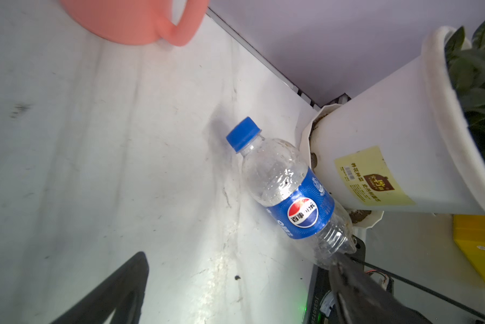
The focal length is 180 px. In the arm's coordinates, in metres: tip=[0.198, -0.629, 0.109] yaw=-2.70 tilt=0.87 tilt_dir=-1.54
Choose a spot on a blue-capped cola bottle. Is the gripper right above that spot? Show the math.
Blue-capped cola bottle: at (289, 193)
Going straight down, the gripper lands at: (200, 247)
Offset right in the picture ~ 0.060 m
Offset up in the picture ~ 0.041 m
Picture right, in the arm's axes = (cos(yaw), sin(yaw)) = (cos(-2.70), sin(-2.70)) = (-0.904, -0.427)
Picture up, in the arm's axes = (-sin(yaw), cos(yaw)) = (0.427, -0.904)
Move = offset right * picture right + offset up * picture up = 0.060 * (-0.904, -0.427) + 0.041 * (0.427, -0.904) = (-0.037, -0.063) m
Goal = tip + move = (0.198, -0.629) + (-0.037, -0.063) = (0.161, -0.692) m
Length of the move = sqrt((-0.037)**2 + (-0.063)**2) = 0.073 m
Lined up (within 0.02 m)? 0.073 >= 0.02, so no
